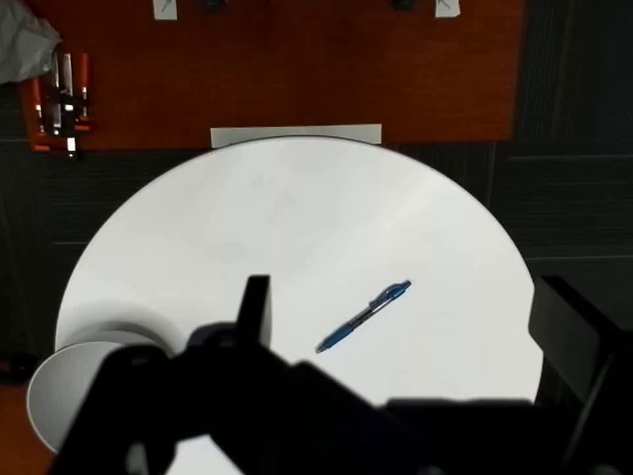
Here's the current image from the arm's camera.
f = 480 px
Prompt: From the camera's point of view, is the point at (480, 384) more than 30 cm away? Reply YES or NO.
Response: YES

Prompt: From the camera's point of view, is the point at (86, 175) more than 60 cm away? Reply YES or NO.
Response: YES

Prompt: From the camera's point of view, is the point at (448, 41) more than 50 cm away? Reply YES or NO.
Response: YES

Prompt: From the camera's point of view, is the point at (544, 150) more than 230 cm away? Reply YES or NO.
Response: NO

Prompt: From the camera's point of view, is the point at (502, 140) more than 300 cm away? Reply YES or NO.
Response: NO

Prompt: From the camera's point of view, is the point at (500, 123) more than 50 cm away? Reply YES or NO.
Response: YES

